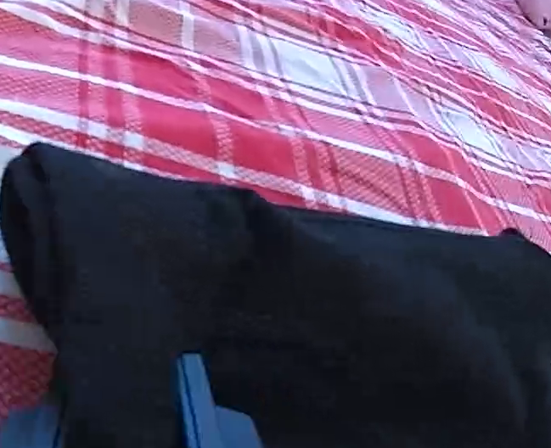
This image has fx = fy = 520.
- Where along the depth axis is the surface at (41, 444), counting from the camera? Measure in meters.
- The depth of the surface at (41, 444) is 0.078 meters.
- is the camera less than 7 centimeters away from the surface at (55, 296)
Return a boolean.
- false
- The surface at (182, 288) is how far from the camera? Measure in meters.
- The camera sees the surface at (182, 288) at a depth of 0.124 meters.
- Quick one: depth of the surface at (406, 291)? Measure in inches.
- From the lens, the surface at (406, 291) is about 6.7 inches away.
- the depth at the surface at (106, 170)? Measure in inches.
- Along the camera's viewing axis, the surface at (106, 170) is 5.2 inches out.
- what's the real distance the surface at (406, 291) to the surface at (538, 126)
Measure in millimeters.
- Measured in 3D, the distance from the surface at (406, 291) to the surface at (538, 126) is 460 millimeters.
